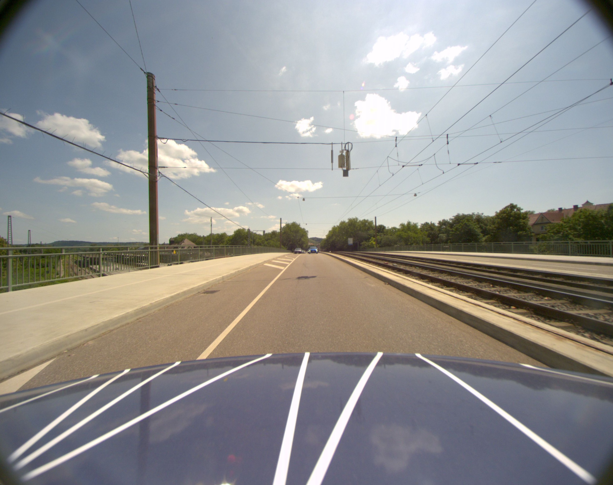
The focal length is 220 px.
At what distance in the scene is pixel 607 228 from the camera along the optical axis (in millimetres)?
30389

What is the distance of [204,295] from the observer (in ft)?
24.4

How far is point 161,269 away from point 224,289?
19.5ft

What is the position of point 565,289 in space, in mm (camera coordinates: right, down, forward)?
(7230, 1248, 6035)

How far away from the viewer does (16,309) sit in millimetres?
4877

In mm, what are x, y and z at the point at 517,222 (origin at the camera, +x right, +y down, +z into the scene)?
(46014, -4861, 47251)

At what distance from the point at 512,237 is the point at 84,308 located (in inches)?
2591

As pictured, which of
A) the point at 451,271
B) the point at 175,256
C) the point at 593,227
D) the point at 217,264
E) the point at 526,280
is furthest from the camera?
the point at 593,227

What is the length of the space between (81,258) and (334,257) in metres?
18.9

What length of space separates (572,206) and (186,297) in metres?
79.5

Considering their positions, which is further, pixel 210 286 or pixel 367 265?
pixel 367 265

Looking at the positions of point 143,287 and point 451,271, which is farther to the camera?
point 451,271

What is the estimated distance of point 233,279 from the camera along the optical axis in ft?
34.9

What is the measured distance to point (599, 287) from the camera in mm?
6398

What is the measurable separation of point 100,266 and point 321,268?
10.4 metres

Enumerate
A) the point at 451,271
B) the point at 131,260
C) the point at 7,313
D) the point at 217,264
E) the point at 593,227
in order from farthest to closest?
the point at 593,227
the point at 217,264
the point at 131,260
the point at 451,271
the point at 7,313

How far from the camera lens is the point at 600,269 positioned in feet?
35.6

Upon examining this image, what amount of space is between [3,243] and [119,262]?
7454 cm

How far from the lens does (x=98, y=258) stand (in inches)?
333

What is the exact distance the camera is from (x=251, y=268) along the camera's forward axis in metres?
14.0

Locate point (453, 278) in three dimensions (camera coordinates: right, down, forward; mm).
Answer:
(5678, 1318, 8363)

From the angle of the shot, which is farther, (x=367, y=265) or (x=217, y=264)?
(x=217, y=264)

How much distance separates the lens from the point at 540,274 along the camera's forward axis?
8.15 m
